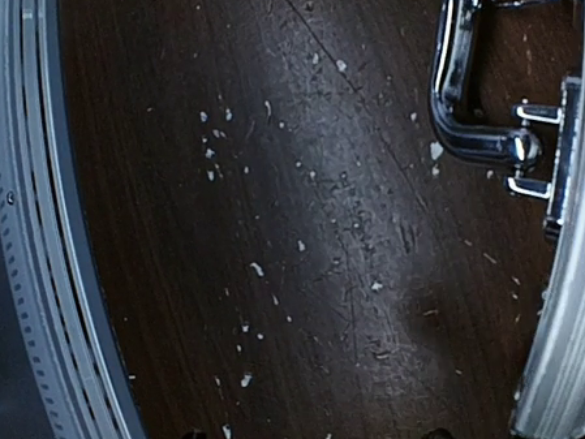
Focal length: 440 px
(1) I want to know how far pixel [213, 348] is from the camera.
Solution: 17.5 centimeters
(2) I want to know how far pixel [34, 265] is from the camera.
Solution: 26.8 centimeters
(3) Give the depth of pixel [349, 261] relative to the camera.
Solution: 13.6 centimeters
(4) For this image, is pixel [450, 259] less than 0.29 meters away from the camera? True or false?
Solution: true
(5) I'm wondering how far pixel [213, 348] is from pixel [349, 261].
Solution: 7.6 centimeters
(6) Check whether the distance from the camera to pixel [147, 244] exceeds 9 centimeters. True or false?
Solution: true
